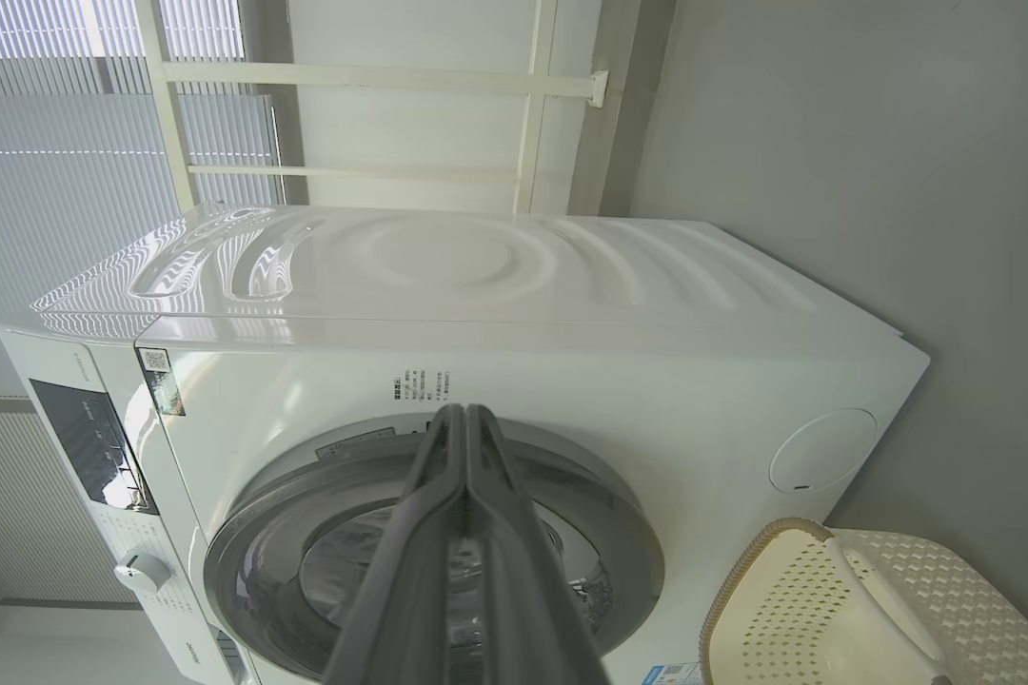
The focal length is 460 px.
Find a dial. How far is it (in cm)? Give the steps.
Position in the image: (142, 573)
Endpoints: (122, 558), (161, 585)
Size in pixels = sqrt((161 - 122)^2 + (585 - 558)^2) = 47 px
Real size: about 4.8 cm
Distance from the camera = focal length * real size / size in pixels = 460 * 4.8 / 47 = 47.0 cm
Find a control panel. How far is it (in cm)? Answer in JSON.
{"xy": [90, 441], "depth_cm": 39.5}
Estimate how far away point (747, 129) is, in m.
0.67
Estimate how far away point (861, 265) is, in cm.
48.1
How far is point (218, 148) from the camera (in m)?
1.07
